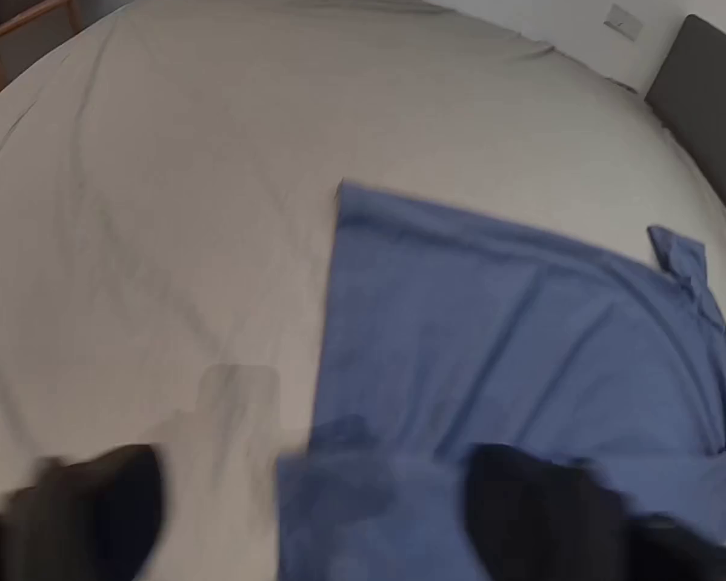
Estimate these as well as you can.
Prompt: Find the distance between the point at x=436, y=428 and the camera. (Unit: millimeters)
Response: ~238 millimeters

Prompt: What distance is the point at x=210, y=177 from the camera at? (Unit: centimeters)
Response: ~32.3 centimeters

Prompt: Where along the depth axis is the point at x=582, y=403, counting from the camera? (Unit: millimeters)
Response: ~274 millimeters

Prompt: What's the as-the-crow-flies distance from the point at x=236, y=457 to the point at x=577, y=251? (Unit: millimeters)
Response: ~428 millimeters

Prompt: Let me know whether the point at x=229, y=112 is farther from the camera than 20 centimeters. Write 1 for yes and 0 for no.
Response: 1

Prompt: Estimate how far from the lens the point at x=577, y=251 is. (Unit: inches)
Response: ~15.2 inches

